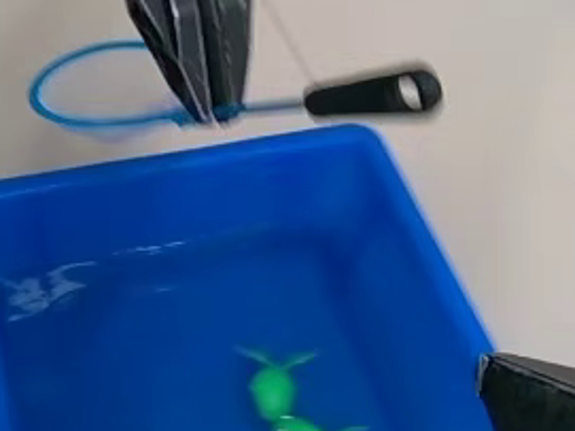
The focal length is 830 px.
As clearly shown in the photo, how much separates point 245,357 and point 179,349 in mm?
28

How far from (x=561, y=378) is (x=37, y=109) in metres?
0.381

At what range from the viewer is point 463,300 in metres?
0.314

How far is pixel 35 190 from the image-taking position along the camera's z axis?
1.016ft

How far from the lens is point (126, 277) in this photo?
1.182 ft

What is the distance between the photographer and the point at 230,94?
0.729ft

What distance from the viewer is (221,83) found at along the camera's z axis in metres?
0.221

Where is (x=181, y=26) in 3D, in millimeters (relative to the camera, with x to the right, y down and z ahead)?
(-27, -47, 214)

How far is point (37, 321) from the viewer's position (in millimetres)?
338

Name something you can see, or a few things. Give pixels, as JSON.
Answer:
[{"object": "net", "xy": [141, 92]}]

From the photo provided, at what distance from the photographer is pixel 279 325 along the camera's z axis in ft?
1.181

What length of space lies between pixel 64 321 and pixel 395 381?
13.9 centimetres

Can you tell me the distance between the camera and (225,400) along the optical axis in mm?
332

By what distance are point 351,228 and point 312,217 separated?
19mm

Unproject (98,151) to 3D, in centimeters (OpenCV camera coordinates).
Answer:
(-9.5, -3.2, 41.2)
